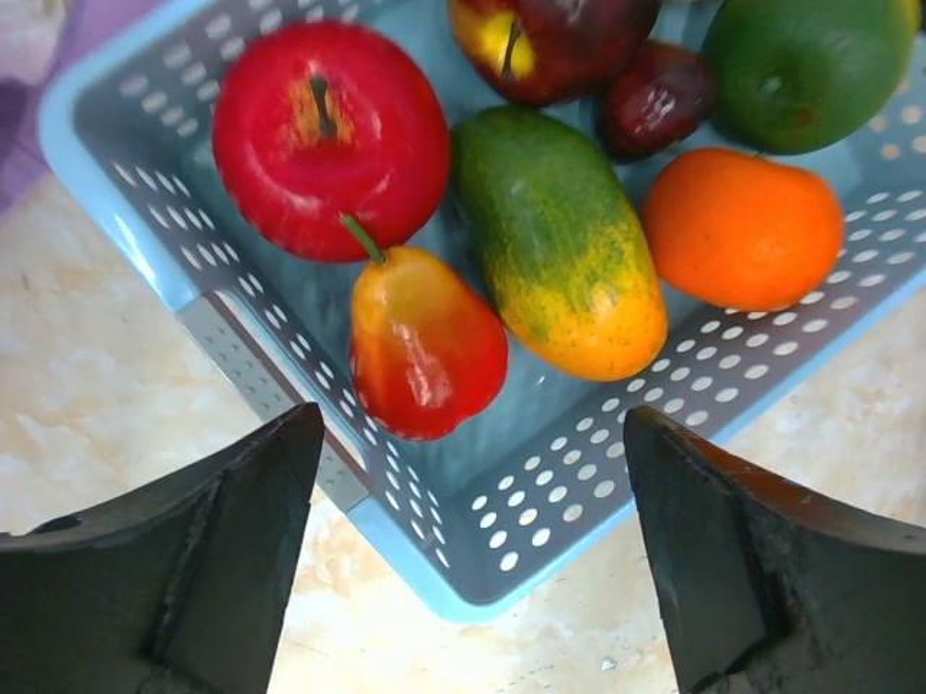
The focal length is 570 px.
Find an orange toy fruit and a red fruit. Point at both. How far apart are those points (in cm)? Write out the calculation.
Orange toy fruit: at (744, 227), depth ≈ 20.4 cm
Red fruit: at (329, 129), depth ≈ 17.5 cm
Gap in the image plane ≈ 14.6 cm
Depth gap = 20.4 − 17.5 = 2.9 cm
Total distance = √(gap in the image plane² + depth gap²) = √(14.6² + 2.9²) = 14.9 cm
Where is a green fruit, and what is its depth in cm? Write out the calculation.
Pixel: (554, 224)
Edge pixels: (510, 106), (608, 379)
Size in the image = √((608 − 510)² + (379 − 106)²) = 290 px
True size ≈ 11.3 cm
Depth = focal length × true size / size in the image = 570 × 11.3 / 290 = 22.2 cm
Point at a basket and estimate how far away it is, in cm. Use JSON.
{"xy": [481, 512], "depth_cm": 24.5}
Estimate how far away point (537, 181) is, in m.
0.20
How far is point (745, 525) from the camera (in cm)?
8.3
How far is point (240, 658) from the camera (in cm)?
10.0
